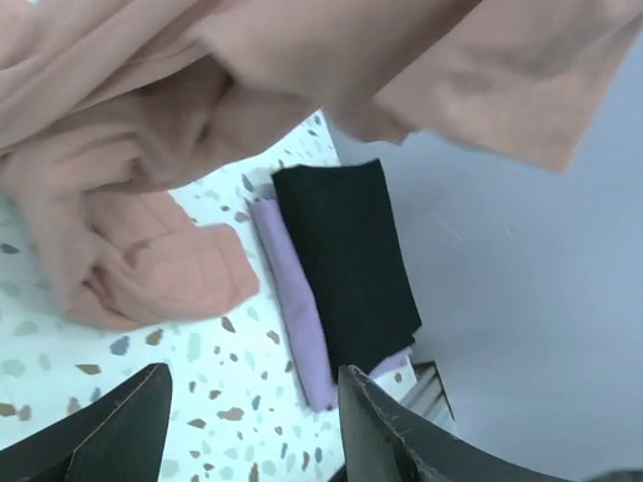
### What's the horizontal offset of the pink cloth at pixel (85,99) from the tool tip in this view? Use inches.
3.1 inches to the left

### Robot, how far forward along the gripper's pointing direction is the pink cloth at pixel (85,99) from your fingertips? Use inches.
About 5.1 inches

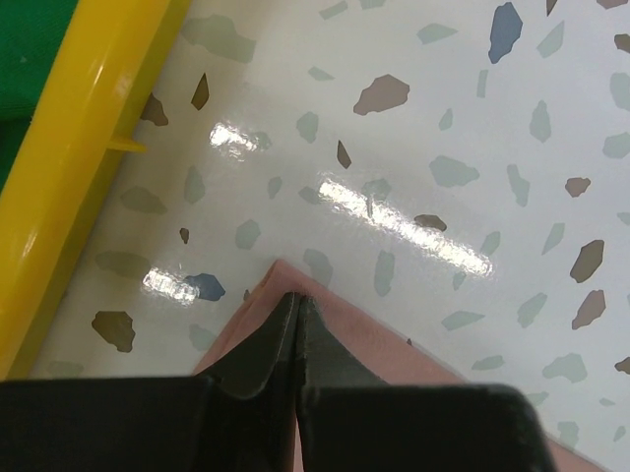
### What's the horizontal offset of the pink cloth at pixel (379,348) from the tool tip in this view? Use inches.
1.3 inches to the right

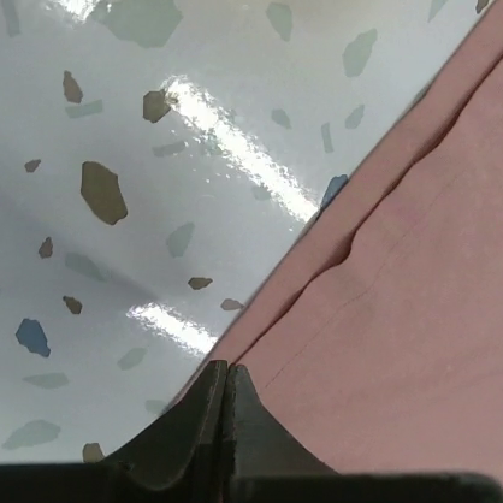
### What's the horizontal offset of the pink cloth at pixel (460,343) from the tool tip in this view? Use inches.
4.4 inches to the right

